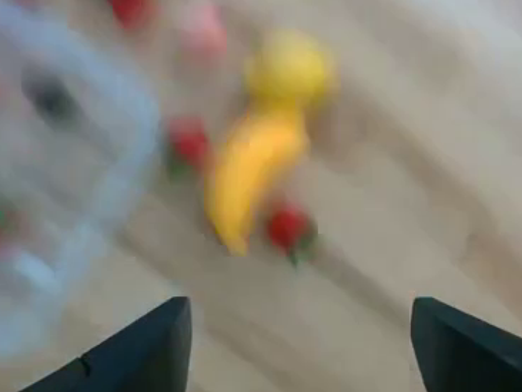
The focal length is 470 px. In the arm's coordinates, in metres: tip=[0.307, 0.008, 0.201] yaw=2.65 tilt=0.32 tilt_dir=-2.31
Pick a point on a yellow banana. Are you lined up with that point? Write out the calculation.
Yellow banana: at (243, 176)
Spot straight below the gripper: (261, 252)
Offset right in the image ≈ -0.013 m
Offset up in the image ≈ 0.050 m
Image right, in the arm's axes = (cos(yaw), sin(yaw)) = (cos(2.65), sin(2.65)) = (-0.882, 0.472)
Image up, in the arm's axes = (-sin(yaw), cos(yaw)) = (-0.472, -0.882)
Move = offset right × image right + offset up × image up = -0.013 × (-0.882, 0.472) + 0.050 × (-0.472, -0.882) = (-0.012, -0.050) m
New position = tip + move = (0.307, 0.008) + (-0.012, -0.050) = (0.295, -0.042) m
Length of the move = √((-0.012)² + (-0.050)²) = 0.051 m
Lined up (within 0.02 m)? 0.051 ≥ 0.02, so no
